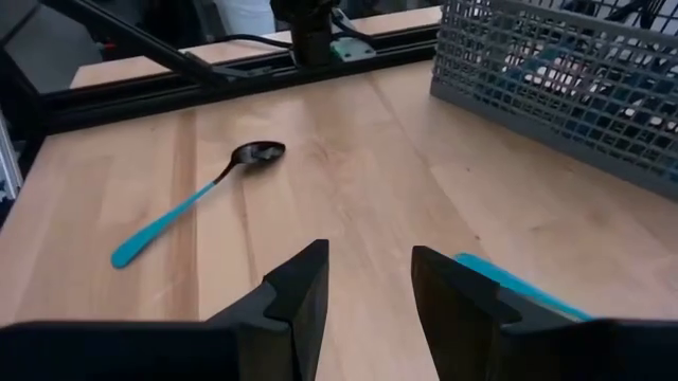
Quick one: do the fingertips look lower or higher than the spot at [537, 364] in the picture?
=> Higher
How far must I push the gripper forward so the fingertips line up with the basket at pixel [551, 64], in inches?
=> 9.9 in
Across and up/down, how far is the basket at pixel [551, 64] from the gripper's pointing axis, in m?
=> Right 0.188 m, up 0.057 m
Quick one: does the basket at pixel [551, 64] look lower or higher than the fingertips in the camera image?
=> Higher
